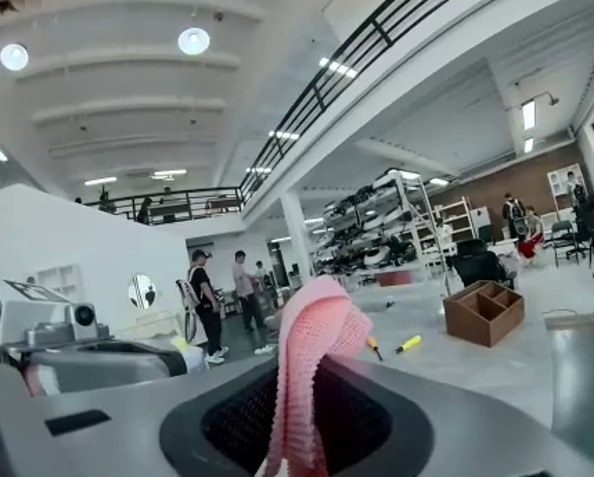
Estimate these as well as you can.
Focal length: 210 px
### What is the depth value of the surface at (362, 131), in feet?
around 7.5 feet

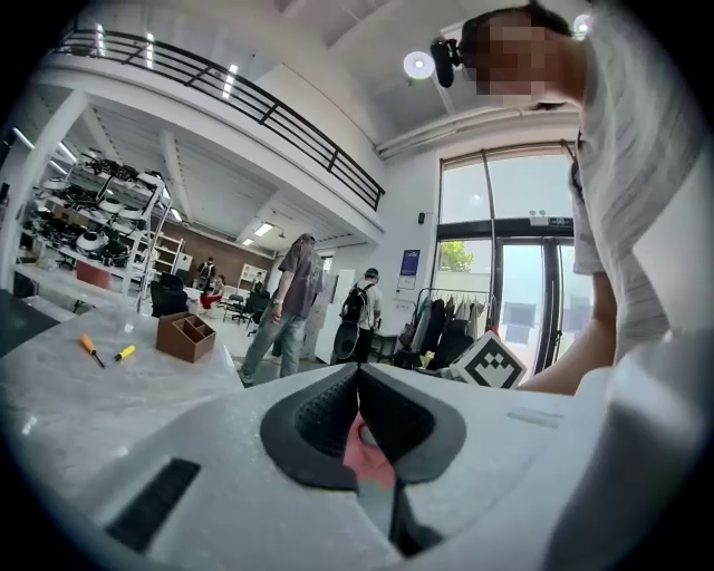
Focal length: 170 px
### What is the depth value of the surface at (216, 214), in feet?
around 12.2 feet

